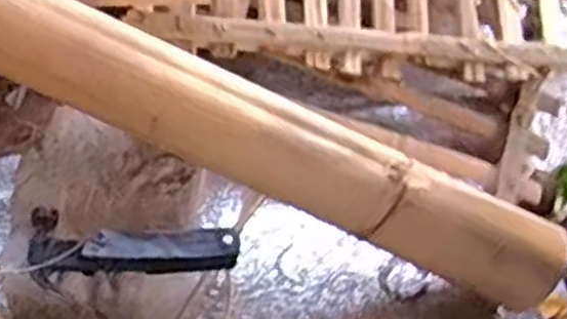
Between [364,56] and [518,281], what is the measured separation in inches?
9.43

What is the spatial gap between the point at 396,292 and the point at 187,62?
270mm

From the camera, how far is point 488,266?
2.184 ft

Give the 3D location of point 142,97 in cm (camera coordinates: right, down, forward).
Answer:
(-10.7, -4.7, 61.1)

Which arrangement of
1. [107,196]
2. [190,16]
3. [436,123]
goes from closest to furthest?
1. [107,196]
2. [190,16]
3. [436,123]

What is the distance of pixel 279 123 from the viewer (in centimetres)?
63.9

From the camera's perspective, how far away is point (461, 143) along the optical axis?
80.7 cm

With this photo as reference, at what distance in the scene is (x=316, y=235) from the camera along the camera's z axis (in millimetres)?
745

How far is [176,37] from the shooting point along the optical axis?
2.360 ft

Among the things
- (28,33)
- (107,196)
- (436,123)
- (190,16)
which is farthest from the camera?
(436,123)

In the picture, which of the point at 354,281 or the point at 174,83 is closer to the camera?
the point at 174,83

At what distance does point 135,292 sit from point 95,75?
16.8cm

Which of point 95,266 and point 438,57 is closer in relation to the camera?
point 95,266

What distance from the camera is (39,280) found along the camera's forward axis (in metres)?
0.586

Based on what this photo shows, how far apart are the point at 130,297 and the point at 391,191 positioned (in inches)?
8.50

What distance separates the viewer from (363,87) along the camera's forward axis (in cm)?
77.3

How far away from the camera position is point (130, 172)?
65.9cm

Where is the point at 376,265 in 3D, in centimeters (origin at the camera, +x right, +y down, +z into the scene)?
(8.0, 9.3, 73.6)

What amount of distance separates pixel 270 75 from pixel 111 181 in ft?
0.880

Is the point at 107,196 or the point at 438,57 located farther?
the point at 438,57

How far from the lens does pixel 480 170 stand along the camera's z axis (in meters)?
0.780

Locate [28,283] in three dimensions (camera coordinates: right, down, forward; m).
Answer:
(-0.192, 0.094, 0.589)

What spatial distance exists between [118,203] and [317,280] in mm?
191
